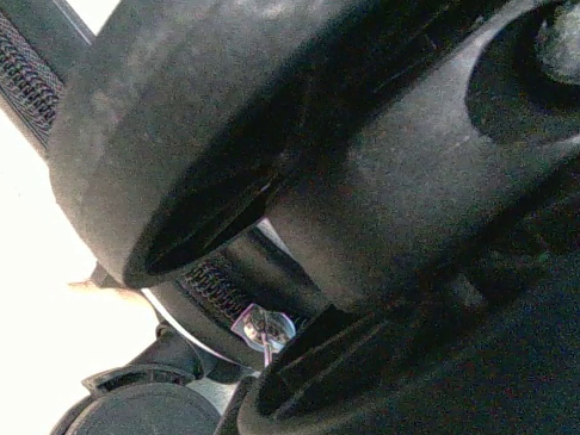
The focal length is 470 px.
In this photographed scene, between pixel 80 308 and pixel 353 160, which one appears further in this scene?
pixel 80 308

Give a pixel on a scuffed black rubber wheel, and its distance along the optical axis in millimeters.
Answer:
(238, 113), 49 millimeters

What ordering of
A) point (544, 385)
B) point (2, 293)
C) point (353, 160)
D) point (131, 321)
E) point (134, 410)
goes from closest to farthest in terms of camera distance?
1. point (544, 385)
2. point (353, 160)
3. point (134, 410)
4. point (2, 293)
5. point (131, 321)

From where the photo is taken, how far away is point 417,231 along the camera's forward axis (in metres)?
0.06

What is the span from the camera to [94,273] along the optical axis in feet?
0.66

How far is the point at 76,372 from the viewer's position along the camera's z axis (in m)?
0.18

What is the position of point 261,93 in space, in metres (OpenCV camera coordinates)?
(-0.003, -0.013, 0.048)

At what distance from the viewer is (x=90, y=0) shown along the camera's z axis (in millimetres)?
272

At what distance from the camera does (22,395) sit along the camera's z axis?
0.17 metres

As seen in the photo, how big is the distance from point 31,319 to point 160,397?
0.07 meters

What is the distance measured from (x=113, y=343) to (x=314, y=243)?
0.492 ft

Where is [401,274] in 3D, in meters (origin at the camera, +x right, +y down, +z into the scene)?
(0.016, 0.008, 0.067)

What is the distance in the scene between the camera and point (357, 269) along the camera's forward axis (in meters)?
0.07

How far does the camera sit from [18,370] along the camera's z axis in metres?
0.17

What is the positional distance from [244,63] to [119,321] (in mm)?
178

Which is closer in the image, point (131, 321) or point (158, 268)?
point (158, 268)

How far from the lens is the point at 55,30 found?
187 mm

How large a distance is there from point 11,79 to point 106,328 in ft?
0.36
